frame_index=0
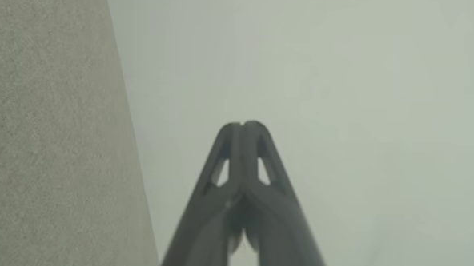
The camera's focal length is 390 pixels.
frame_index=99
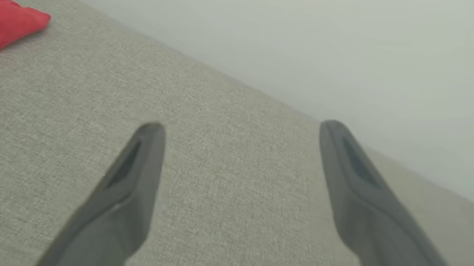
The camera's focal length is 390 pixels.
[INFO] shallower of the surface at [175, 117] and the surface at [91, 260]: The surface at [91, 260]
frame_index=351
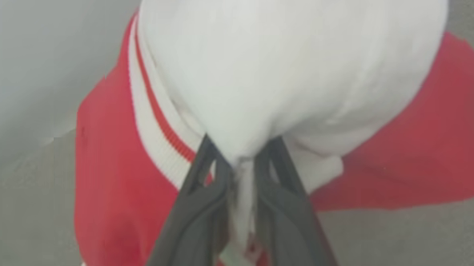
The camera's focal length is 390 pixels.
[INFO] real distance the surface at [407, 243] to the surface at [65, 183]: 10.6 in
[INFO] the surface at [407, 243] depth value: 10.0 in
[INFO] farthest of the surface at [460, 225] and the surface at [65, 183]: The surface at [65, 183]
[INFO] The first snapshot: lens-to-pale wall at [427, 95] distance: 26.7 in
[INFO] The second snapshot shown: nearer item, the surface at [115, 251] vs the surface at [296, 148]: The surface at [115, 251]
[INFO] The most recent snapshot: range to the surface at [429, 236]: 10.0 in
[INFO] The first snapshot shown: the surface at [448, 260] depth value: 36.5 in
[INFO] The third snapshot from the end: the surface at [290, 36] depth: 24.6 in
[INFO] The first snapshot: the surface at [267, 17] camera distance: 23.9 in
